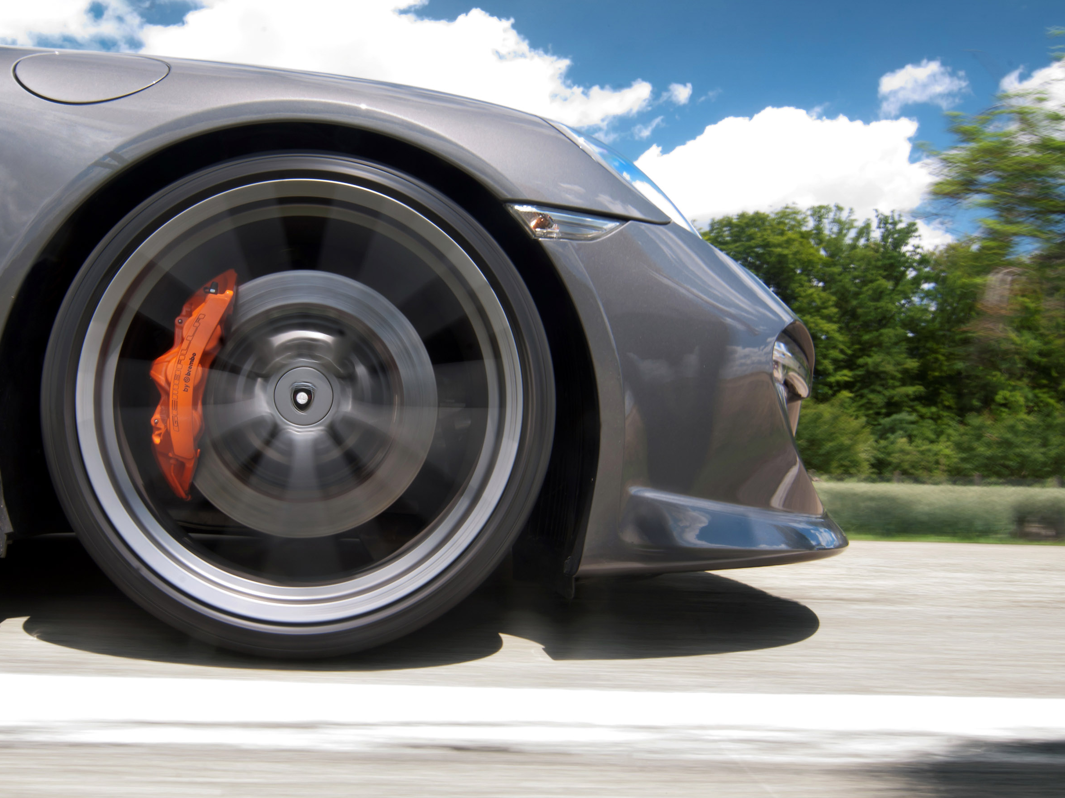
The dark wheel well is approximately 0.76 m in width.
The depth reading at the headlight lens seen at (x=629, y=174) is 1.44 m.
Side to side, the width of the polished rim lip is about 0.57 m.
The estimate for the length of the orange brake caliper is 0.29 m.
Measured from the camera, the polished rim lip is 1.36 m away.
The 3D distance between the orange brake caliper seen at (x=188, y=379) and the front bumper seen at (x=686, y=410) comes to 0.65 m.
